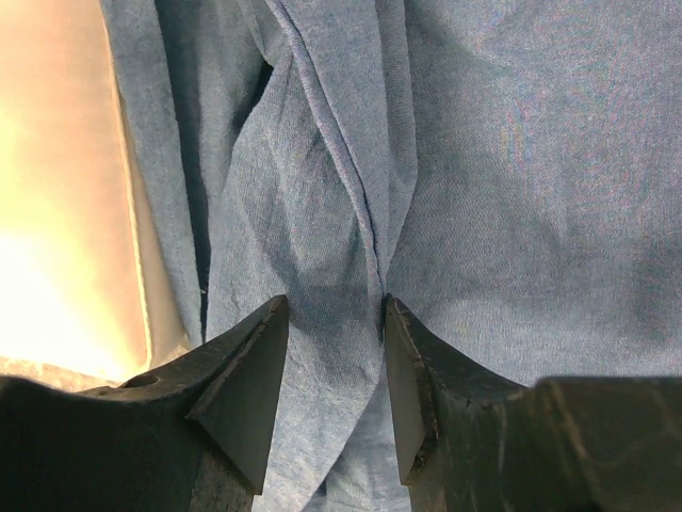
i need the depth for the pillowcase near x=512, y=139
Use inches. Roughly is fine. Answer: around 6 inches
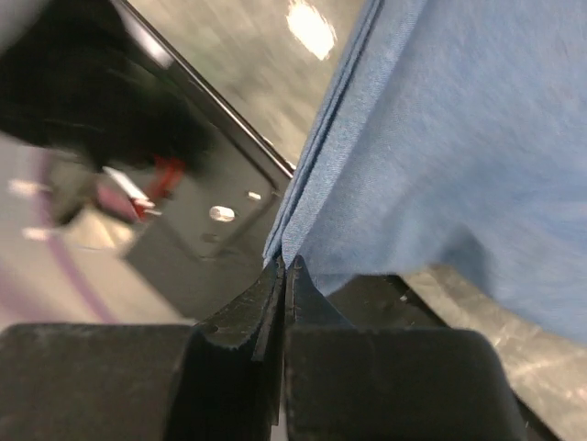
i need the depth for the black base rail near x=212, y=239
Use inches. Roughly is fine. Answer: around 9 inches
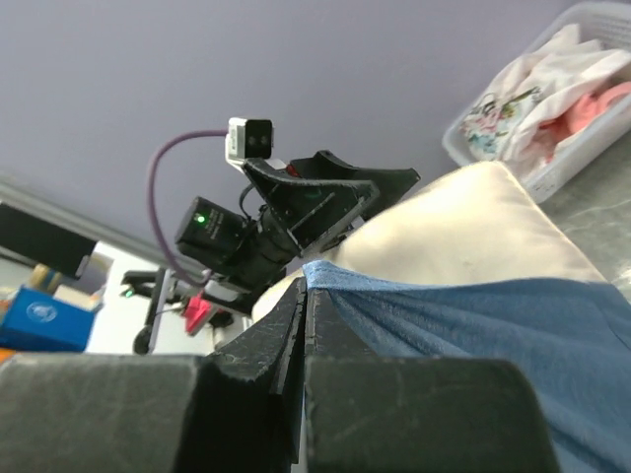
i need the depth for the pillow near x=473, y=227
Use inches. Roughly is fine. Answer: around 14 inches
